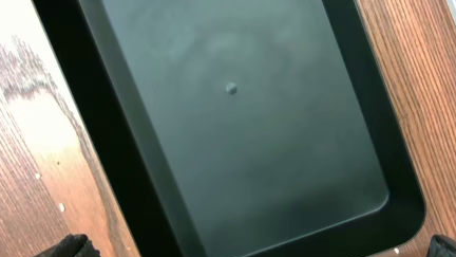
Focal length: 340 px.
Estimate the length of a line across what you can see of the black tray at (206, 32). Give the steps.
True span ≈ 19.2 cm
Edge pixels: (90, 136), (367, 37)
Apparent span = √((367 - 90)² + (136 - 37)²) = 294 px
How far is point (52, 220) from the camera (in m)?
0.272
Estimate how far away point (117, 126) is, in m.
0.250
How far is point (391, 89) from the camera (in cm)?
25.2
